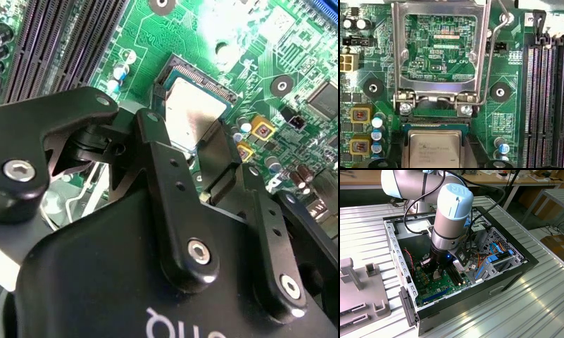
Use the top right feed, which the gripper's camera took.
The cpu near (434, 157) is at a depth of 163mm.
The surface at (552, 125) lies at roughly 175mm from the camera.
The estimated depth of the surface at (341, 154) from the camera is 168mm.
From the camera's viewpoint, the farther of the surface at (523, 49) and the surface at (470, 14) is the surface at (523, 49).
The camera's distance to the surface at (501, 74) comes out to 170mm.
The range from the camera to the surface at (461, 160) is 163mm.
